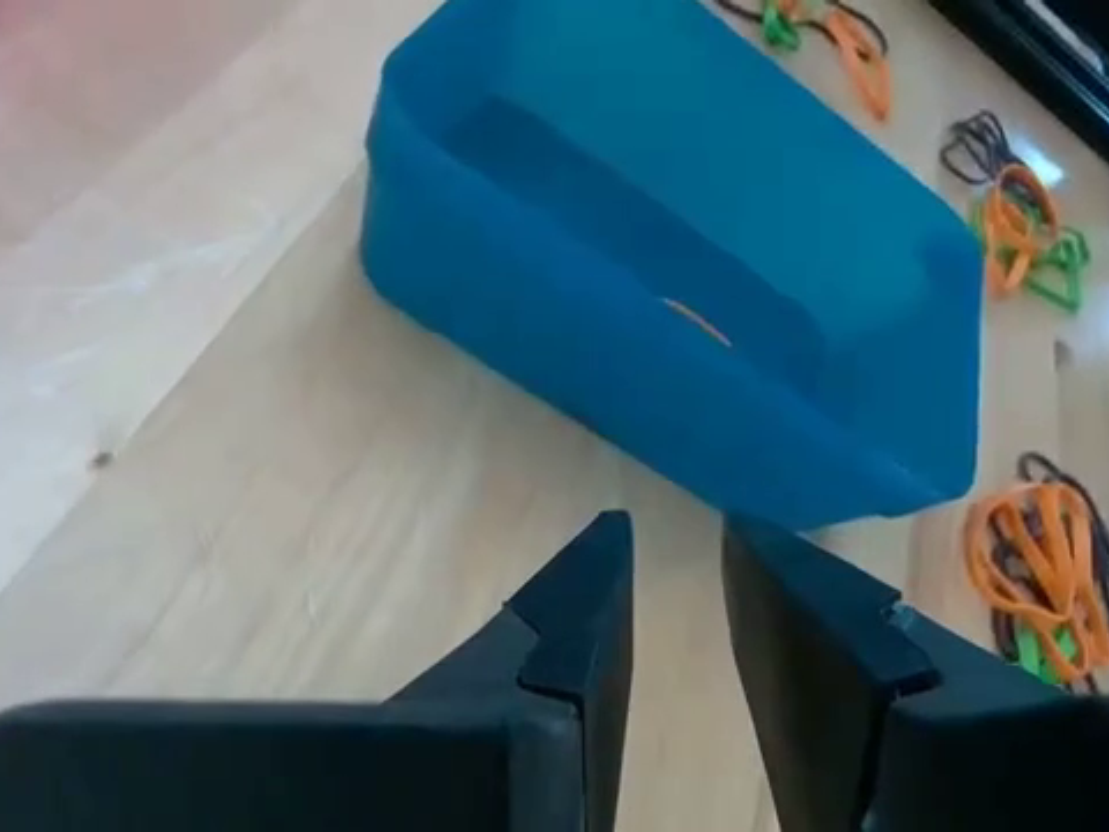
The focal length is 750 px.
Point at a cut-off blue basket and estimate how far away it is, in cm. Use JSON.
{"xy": [648, 229], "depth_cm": 28.2}
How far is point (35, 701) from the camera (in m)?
0.15
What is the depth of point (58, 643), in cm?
14.9
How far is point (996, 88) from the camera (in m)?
0.52
